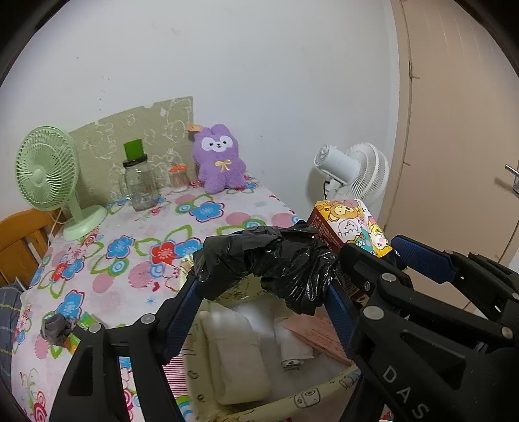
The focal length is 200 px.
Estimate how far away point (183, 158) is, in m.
0.58
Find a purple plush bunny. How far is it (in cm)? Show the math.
Position in the image: (215, 148)
Edges: (198, 164), (238, 153)
Size in the image = sqrt((238 - 198)**2 + (164 - 153)**2) = 41 px
Physical size ~ 11.6 cm
Depth = focal length * physical size / size in the image = 200 * 11.6 / 41 = 56.6 cm
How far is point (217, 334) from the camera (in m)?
0.14
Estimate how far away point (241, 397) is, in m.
0.10
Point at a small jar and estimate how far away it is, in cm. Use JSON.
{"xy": [179, 179], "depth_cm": 53.6}
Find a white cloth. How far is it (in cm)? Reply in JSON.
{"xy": [235, 355], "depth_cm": 13.3}
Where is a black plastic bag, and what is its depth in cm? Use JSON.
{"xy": [294, 266], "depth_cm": 10.3}
